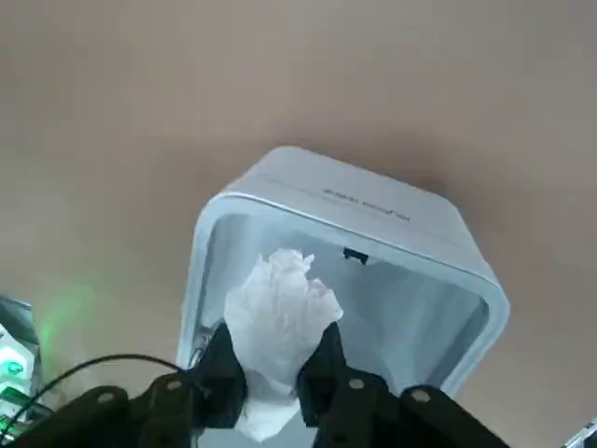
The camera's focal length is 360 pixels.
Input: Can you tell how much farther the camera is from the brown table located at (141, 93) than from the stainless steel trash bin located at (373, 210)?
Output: 8.0 cm
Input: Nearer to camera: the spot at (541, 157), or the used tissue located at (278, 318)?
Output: the used tissue located at (278, 318)
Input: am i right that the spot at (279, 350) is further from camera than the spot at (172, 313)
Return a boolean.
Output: false
